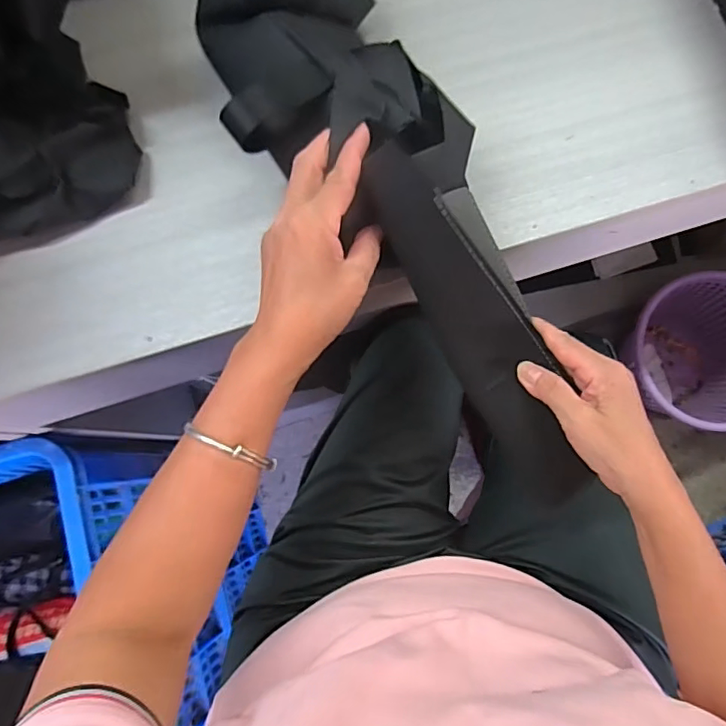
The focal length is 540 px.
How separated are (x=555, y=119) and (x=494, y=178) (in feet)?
0.278

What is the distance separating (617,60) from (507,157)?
152mm

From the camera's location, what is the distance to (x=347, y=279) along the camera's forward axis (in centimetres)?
36.4

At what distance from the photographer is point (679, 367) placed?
109.4 centimetres

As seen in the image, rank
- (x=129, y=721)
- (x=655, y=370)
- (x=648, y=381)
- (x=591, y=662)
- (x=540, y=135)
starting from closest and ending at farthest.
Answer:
(x=129, y=721) < (x=591, y=662) < (x=540, y=135) < (x=648, y=381) < (x=655, y=370)

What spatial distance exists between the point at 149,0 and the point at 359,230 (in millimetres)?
338

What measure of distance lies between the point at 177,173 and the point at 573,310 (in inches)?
28.81

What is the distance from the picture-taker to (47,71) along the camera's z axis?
19.49 inches

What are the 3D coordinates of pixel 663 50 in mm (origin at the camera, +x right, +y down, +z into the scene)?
(287, -298, 474)

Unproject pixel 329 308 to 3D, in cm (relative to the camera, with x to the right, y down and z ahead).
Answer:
(-1.9, -3.5, 35.6)

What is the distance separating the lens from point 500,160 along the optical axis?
47.1 centimetres

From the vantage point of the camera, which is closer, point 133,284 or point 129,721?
point 129,721

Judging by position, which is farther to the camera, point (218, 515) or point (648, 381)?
point (648, 381)

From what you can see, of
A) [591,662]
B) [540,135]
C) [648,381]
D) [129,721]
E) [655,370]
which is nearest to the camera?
[129,721]

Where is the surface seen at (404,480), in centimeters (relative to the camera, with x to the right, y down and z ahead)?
(4.2, 10.8, 49.7)

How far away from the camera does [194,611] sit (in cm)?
36.7

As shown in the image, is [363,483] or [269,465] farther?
[363,483]

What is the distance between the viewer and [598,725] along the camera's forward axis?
0.258 m

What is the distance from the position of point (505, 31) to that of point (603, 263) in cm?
55.6

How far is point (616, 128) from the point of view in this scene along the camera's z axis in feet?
1.530

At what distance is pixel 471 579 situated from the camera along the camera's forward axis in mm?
440

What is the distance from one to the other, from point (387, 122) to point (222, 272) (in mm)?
193

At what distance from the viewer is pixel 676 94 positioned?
0.463m
